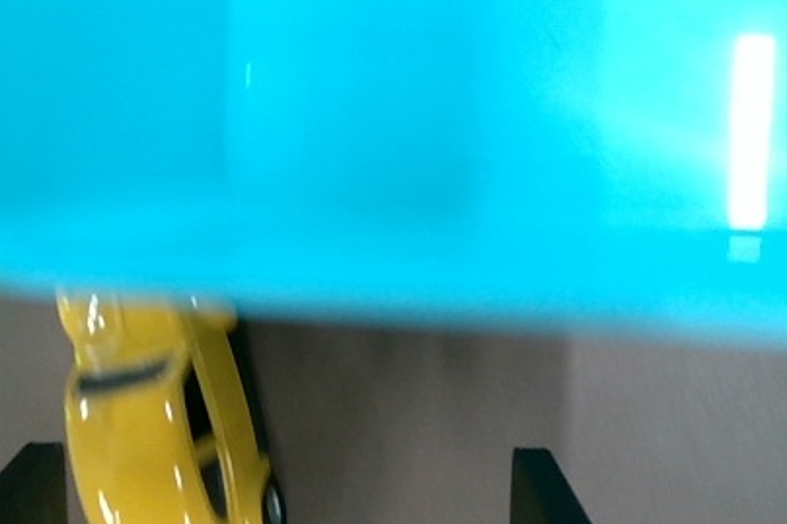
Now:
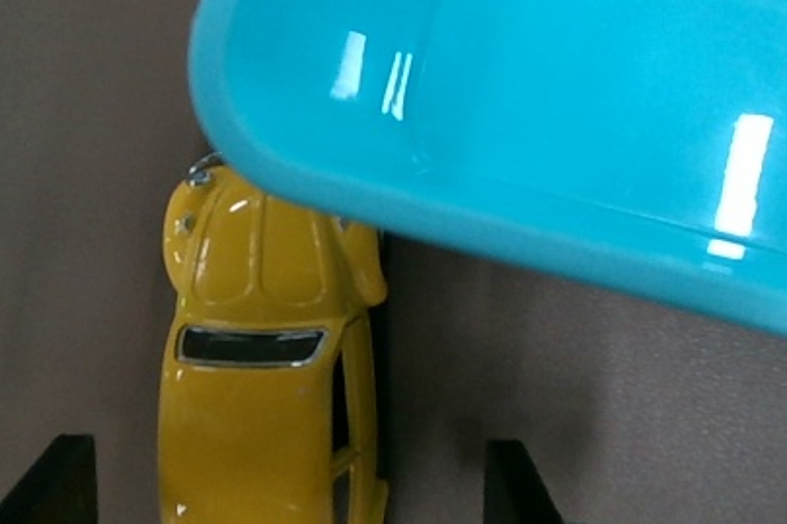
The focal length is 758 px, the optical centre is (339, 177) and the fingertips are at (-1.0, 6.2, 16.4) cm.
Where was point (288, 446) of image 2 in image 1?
[156, 449]
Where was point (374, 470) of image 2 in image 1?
[254, 448]
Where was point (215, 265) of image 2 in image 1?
[91, 321]
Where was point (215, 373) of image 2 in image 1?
[101, 402]
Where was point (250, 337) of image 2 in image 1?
[121, 372]
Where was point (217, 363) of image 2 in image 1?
[101, 395]
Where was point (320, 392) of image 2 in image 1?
[173, 404]
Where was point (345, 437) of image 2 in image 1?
[209, 431]
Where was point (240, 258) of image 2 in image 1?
[108, 310]
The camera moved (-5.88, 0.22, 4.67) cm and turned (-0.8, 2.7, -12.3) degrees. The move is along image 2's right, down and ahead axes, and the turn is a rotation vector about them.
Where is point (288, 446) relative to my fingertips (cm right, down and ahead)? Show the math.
In image 1: (156, 449)
Lens distortion: small
Corrected for the turn = (156, 449) rotated by (0.8, -2.7, 12.3) degrees = (65, 392)
Disparity in x = 65 − 288 = -223 px
Pixels from centre = 65 − 339 = -274 px
Depth = (focal length × move right − pixels from centre × move ahead) / disparity = (758 × (-5.88) − (-274) × 4.67) / (-223) = (-4457.04 − (-1279.58)) / (-223) = -3177.46 / (-223) = 14.2 cm
Right of the camera = (x − centre x) × depth / focal length = (288 − 339) × 14.2 / 758 = -1.0 cm
Down from the camera = (y − centre y) × depth / focal length = (446 − 177) × 14.2 / 758 = 5.0 cm
Offset = (right, down, depth) − fingertips = (-1.0, 5.0, 14.2) − (-1.0, 6.2, 16.4) = (0.0, -1.2, -2.2) cm
Between the fingers? maybe
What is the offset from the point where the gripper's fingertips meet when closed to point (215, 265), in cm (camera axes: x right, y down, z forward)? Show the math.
In image 1: (91, 321)
Lens distortion: small
Corrected for the turn = (91, 321) rotated by (0.8, -2.7, 12.3) degrees = (27, 252)
Disparity in x = 27 − 215 = -188 px
Pixels from centre = 27 − 339 = -312 px
Depth = (focal length × move right − pixels from centre × move ahead) / disparity = (758 × (-5.88) − (-312) × 4.67) / (-188) = (-4457.04 − (-1457.04)) / (-188) = -3000 / (-188) = 16.0 cm
Right of the camera = (x − centre x) × depth / focal length = (215 − 339) × 16.0 / 758 = -2.6 cm
Down from the camera = (y − centre y) × depth / focal length = (265 − 177) × 16.0 / 758 = 1.9 cm
Offset = (right, down, depth) − fingertips = (-2.6, 1.9, 16.0) − (-1.0, 6.2, 16.4) = (-1.6, -4.3, -0.4) cm
Between the fingers? no
